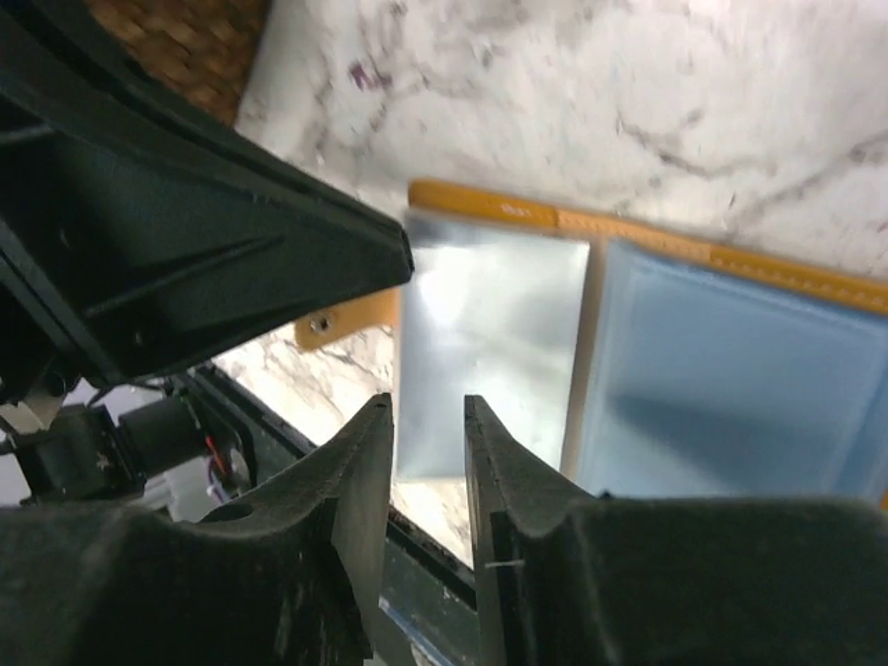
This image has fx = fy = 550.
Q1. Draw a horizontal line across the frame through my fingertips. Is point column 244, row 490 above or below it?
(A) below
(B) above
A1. A

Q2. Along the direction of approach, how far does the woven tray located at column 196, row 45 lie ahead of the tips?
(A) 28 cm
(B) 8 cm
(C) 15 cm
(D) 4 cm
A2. C

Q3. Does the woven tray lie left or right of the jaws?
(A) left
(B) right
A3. A

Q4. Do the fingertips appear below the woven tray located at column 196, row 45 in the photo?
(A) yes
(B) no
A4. A

